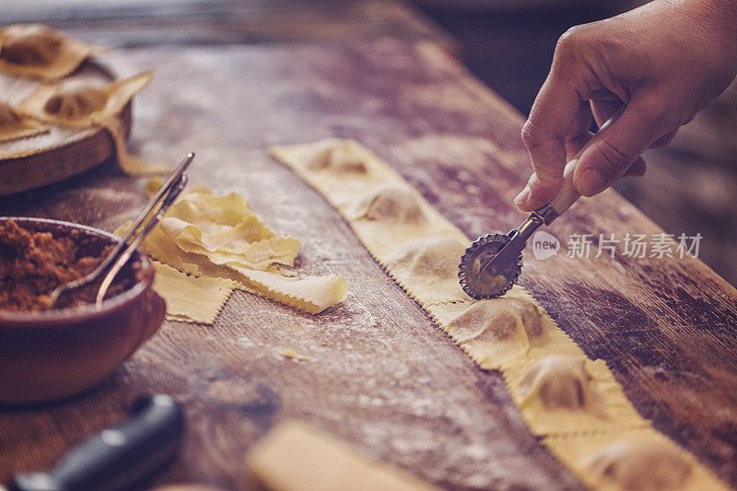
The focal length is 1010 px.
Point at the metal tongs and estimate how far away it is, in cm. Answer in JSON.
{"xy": [131, 236], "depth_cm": 52.1}
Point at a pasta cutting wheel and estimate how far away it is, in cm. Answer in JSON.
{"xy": [508, 249], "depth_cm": 61.0}
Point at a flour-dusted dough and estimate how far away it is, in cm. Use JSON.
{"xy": [470, 320], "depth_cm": 59.4}
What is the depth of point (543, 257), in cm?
68.9
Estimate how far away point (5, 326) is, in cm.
46.8
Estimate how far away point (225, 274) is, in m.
0.625
